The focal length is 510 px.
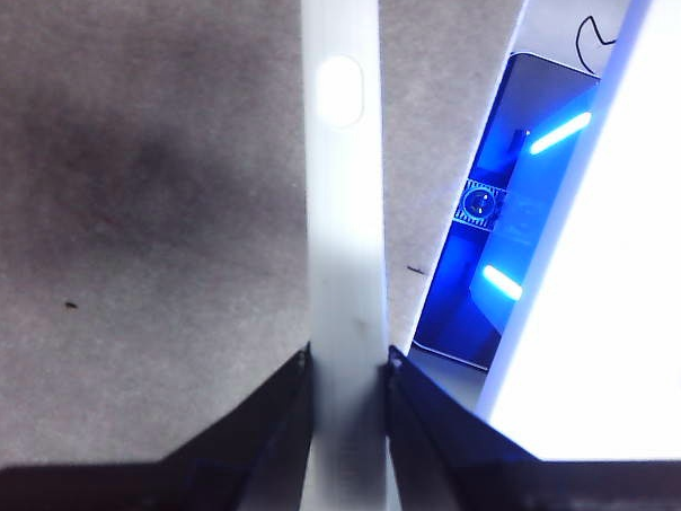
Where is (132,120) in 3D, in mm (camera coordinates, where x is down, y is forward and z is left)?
(-60, 231, 92)

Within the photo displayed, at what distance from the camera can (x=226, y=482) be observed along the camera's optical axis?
0.218 ft

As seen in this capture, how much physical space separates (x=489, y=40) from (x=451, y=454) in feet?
0.660

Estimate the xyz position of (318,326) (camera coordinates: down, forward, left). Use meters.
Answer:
(0.016, 0.116, 0.005)

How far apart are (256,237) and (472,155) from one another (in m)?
0.106

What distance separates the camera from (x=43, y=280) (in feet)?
0.778

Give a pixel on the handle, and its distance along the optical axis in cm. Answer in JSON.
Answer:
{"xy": [343, 272], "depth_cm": 11.6}

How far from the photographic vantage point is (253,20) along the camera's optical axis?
227 mm

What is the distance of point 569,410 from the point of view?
24.6 centimetres

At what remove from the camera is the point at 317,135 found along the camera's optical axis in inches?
4.58

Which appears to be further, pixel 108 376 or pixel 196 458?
pixel 108 376

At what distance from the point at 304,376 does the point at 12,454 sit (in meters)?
0.208

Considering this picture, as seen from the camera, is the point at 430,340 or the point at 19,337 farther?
the point at 430,340

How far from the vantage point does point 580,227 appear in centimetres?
23.7

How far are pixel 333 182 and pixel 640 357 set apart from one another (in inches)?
8.06

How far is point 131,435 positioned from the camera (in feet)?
0.798

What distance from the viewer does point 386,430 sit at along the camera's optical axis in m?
0.117

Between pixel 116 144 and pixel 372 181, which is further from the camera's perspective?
pixel 116 144
